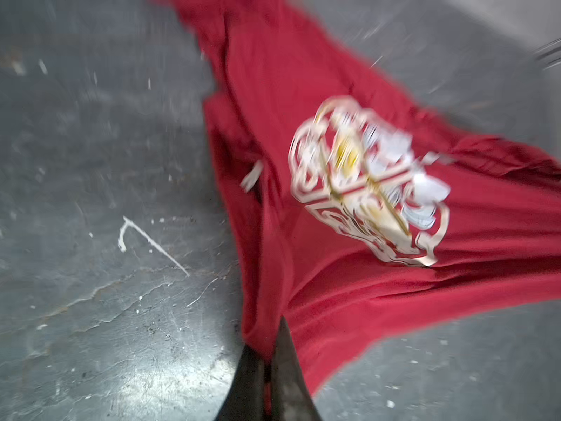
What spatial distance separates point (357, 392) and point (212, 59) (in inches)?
14.10

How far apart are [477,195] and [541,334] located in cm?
31.5

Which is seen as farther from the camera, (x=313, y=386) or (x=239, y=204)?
(x=313, y=386)

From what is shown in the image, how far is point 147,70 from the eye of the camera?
19.9 centimetres

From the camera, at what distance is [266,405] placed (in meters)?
0.065

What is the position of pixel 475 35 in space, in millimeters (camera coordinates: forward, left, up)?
(425, -346, 290)

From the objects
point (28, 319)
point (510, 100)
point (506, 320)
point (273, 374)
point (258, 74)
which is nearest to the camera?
point (273, 374)

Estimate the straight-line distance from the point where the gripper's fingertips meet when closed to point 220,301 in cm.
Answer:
13.0

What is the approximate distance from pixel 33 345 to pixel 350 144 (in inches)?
12.28

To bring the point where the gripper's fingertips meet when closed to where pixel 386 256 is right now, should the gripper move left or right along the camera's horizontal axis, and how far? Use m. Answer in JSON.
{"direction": "right", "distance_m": 0.117}

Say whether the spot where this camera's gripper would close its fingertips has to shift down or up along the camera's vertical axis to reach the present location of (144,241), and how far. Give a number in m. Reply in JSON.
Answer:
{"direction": "up", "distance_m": 0.024}

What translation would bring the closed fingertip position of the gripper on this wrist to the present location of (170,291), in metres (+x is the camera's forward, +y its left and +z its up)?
(0.101, 0.087, -0.016)

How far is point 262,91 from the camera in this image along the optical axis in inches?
9.06

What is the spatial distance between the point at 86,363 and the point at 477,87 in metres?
0.615

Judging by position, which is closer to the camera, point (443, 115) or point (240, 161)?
point (240, 161)

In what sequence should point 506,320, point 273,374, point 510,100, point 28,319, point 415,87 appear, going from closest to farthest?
point 273,374, point 28,319, point 415,87, point 506,320, point 510,100

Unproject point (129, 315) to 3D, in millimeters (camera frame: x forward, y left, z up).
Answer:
(183, 120, -77)

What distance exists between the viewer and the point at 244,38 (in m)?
0.226

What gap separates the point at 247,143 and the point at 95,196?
13.3cm

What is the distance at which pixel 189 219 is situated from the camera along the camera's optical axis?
0.675ft

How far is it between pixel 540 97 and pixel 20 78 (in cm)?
81.1

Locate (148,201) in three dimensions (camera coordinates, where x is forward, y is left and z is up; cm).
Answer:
(19.3, 11.2, 0.7)

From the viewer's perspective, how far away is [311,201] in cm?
23.6

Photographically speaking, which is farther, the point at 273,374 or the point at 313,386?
the point at 313,386

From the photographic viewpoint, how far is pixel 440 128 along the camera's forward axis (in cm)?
33.9

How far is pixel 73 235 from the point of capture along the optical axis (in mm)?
171

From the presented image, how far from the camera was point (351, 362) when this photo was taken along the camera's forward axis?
0.266 metres
